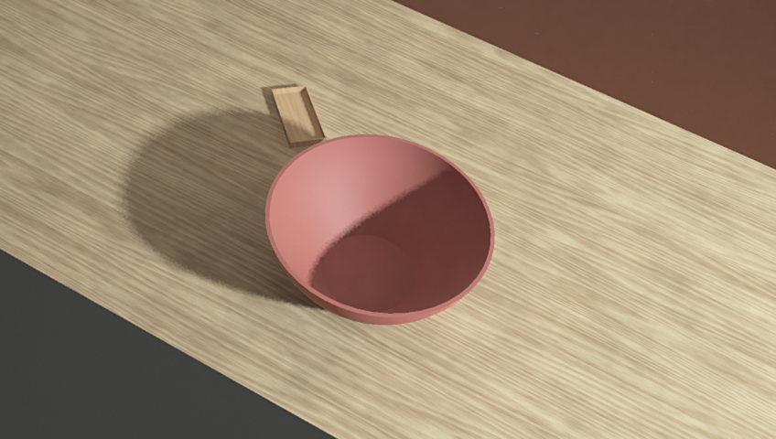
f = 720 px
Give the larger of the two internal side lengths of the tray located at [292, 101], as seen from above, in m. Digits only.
0.092
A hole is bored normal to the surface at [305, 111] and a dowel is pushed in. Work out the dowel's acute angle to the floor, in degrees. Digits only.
90
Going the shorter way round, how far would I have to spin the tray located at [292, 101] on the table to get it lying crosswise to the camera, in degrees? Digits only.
71
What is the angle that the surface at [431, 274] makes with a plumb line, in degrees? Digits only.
39
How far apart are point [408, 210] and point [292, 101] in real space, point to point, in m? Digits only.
0.237
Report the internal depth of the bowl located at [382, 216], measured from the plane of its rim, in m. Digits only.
0.095
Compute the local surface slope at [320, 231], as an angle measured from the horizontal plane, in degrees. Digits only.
50
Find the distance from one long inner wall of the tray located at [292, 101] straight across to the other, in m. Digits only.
0.042
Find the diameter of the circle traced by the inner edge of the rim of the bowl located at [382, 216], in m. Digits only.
0.215
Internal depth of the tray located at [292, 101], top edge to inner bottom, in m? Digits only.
0.008
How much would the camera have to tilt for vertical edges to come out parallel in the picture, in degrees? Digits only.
50
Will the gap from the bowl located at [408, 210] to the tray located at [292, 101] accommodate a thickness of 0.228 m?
nope
